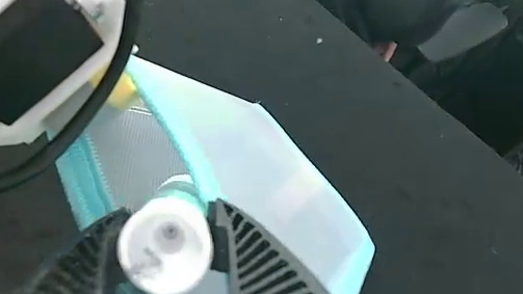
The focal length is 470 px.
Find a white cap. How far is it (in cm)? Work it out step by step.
Position in the image: (165, 249)
Endpoints: (136, 284), (198, 209)
Apparent size = sqrt((198 - 136)**2 + (284 - 209)**2) = 97 px
Physical size ~ 2.3 cm
Depth = focal length * physical size / apparent size = 470 * 2.3 / 97 = 11.1 cm
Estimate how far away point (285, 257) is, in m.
0.103
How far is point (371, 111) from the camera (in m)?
0.369
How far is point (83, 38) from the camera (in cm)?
12.9
